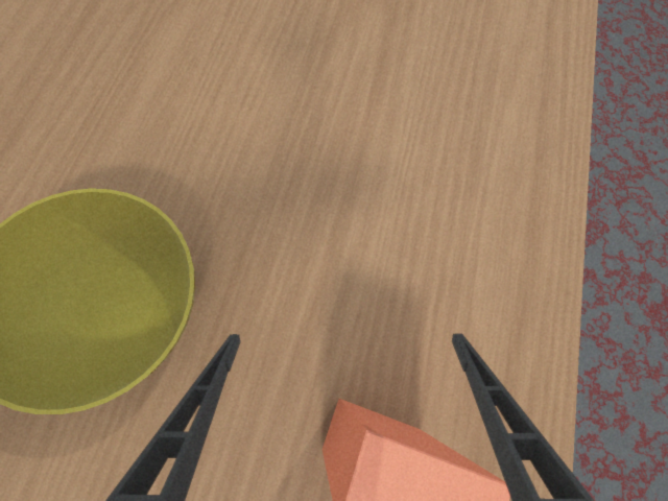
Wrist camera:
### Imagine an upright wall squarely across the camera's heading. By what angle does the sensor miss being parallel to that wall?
About 72 degrees.

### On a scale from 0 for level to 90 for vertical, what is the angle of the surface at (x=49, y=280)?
About 42 degrees.

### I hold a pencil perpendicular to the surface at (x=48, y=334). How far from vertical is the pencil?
About 38 degrees.

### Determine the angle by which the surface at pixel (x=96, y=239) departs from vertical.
About 45 degrees.

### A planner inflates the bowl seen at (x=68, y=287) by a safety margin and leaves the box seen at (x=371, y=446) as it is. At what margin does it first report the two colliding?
About 12.9 centimetres.

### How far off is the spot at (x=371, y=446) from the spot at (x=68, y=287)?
About 28.9 centimetres.

